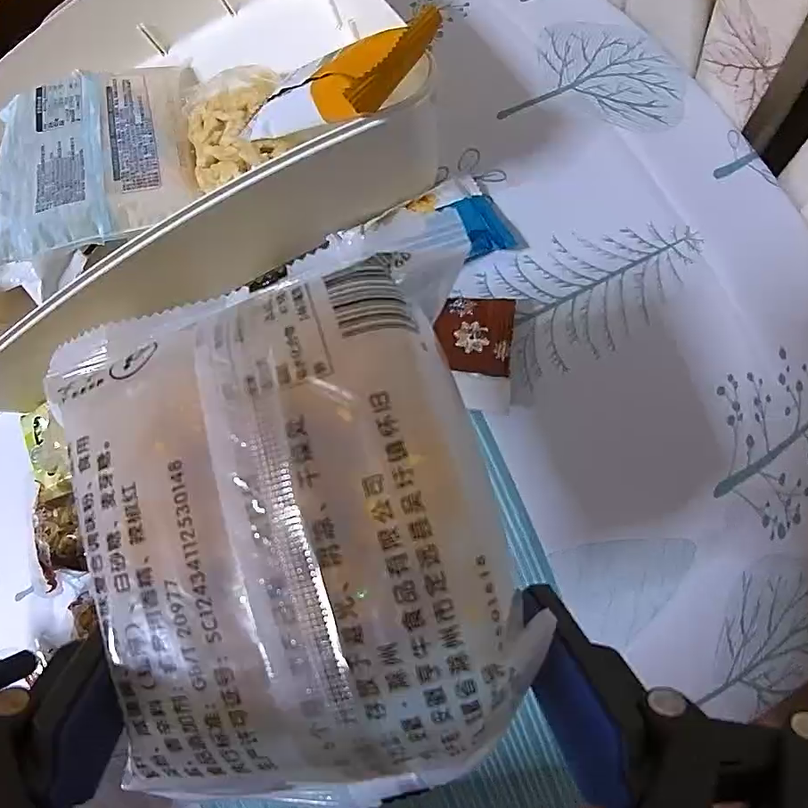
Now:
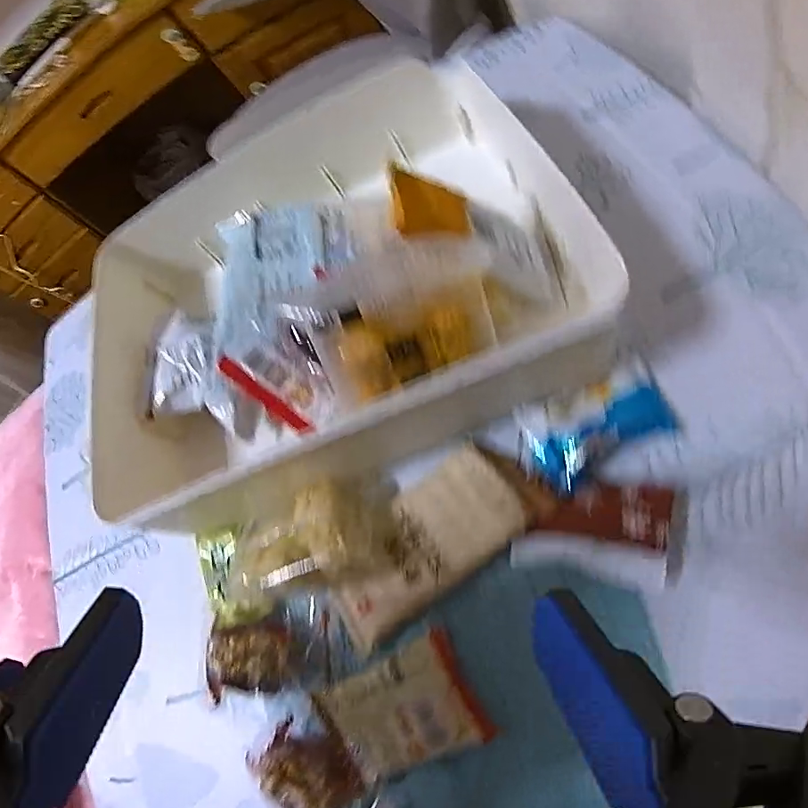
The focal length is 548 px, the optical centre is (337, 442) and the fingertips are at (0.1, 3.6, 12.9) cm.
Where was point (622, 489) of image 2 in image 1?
[453, 306]
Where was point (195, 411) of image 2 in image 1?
[14, 285]
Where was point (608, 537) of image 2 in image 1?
[441, 358]
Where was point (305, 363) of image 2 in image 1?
[117, 220]
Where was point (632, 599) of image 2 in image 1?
[473, 424]
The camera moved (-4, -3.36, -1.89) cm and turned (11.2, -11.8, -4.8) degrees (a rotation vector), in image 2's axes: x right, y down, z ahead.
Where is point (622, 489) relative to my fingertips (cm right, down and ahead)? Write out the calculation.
Same point in image 1: (453, 306)
Lens distortion: too large to triangulate
Depth ≈ 25.4 cm
Right of the camera ≈ 14.7 cm
Down from the camera ≈ 2.4 cm
From the fingertips = (right, down, depth) − fingertips = (14.7, 2.4, 25.4) − (0.1, 3.6, 12.9) = (14.6, -1.2, 12.5) cm
Between the fingers? no
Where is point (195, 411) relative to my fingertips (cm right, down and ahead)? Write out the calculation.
Same point in image 1: (14, 285)
Lens distortion: too large to triangulate
Depth ≈ 37.0 cm
Right of the camera ≈ -9.8 cm
Down from the camera ≈ -2.2 cm
From the fingertips = (right, down, depth) − fingertips = (-9.8, -2.2, 37.0) − (0.1, 3.6, 12.9) = (-9.9, -5.8, 24.1) cm
Between the fingers? no
